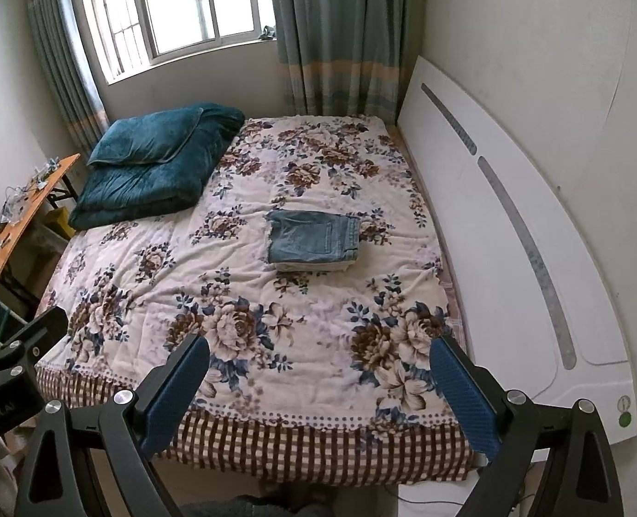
Question: the depth at the point at (355, 348)?
Answer: About 86.2cm.

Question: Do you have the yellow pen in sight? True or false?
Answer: False.

Question: If you measured from the camera, how much farther would the point at (193, 253) be than the point at (287, 387)?
Answer: About 30.2cm.

Question: Point to any pants, then give the depth in cm.
Answer: (314, 237), 107.2cm

